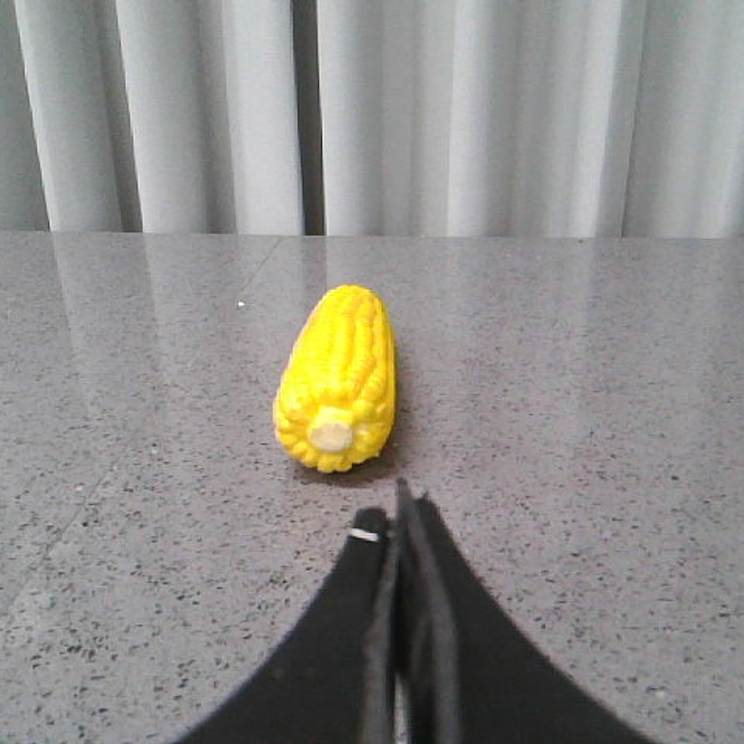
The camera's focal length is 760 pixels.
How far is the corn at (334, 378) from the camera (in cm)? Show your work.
Physical size ≈ 4.9 cm
Edge pixels: (281, 378), (397, 378)
Apparent size = 397 - 281 = 116 px
Depth = focal length · physical size / apparent size = 760 · 4.9 / 116 = 32.1 cm
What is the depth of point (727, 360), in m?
0.429
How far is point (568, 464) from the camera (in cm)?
32.5
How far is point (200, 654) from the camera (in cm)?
22.7
